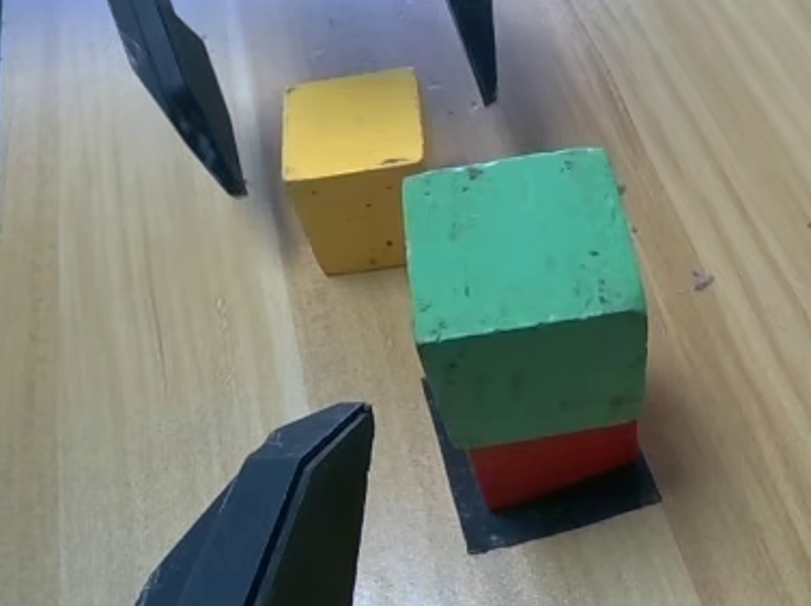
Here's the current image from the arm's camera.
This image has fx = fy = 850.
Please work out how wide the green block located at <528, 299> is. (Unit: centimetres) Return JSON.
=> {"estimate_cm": 3.8}
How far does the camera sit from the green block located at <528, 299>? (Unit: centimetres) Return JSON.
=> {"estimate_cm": 13.9}
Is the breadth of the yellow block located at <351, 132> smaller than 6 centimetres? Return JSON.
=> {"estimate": true}
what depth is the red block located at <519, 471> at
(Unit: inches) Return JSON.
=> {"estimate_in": 7.4}
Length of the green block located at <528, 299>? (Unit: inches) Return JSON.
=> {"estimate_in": 2.1}
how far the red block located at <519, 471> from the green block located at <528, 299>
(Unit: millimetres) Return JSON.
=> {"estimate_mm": 59}
